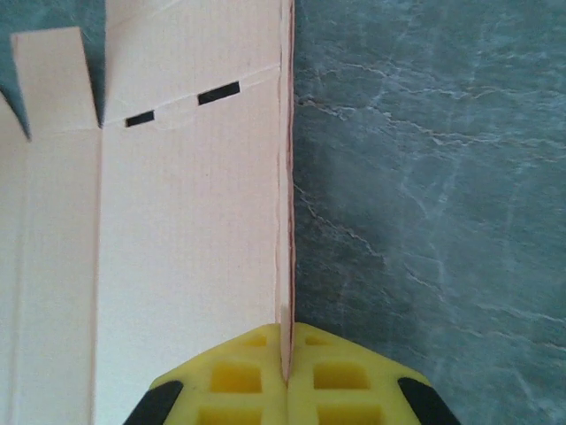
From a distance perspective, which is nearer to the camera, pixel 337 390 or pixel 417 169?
pixel 337 390

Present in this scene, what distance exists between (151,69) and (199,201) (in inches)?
2.60

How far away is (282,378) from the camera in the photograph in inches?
2.53

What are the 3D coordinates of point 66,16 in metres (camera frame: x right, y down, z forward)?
(-0.110, -0.097, 0.172)

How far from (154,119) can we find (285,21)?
0.071 m

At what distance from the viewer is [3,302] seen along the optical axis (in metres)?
0.162

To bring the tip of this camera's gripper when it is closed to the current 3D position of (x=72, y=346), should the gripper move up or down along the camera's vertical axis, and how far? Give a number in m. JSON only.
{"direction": "down", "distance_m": 0.026}

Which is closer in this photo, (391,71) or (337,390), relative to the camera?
(337,390)

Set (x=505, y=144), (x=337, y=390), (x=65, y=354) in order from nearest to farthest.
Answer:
(x=337, y=390)
(x=505, y=144)
(x=65, y=354)

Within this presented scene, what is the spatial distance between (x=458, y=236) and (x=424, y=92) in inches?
2.31

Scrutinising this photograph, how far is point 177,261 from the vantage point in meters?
0.144

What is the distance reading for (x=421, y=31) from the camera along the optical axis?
0.460ft

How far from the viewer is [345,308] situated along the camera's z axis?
137 millimetres

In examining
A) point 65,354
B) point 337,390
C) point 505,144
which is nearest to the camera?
point 337,390

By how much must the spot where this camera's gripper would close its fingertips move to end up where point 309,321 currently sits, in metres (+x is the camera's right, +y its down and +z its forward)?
(0.009, 0.010, 0.045)

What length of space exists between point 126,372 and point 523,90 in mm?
198

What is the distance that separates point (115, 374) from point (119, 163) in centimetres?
9.3

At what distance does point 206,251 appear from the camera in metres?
0.142

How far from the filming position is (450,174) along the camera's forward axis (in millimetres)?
134

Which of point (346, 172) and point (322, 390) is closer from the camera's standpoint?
point (322, 390)

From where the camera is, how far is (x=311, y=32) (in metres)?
0.148

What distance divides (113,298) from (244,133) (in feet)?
0.302

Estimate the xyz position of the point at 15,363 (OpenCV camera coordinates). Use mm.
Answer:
(-125, 71, 158)

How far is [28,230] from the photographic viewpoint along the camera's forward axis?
163 mm

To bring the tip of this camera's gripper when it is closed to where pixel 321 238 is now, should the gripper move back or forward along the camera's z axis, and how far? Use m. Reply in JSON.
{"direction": "forward", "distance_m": 0.047}

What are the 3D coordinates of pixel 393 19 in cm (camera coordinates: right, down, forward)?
(4.5, -7.9, 14.3)

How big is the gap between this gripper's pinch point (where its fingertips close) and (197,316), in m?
0.060
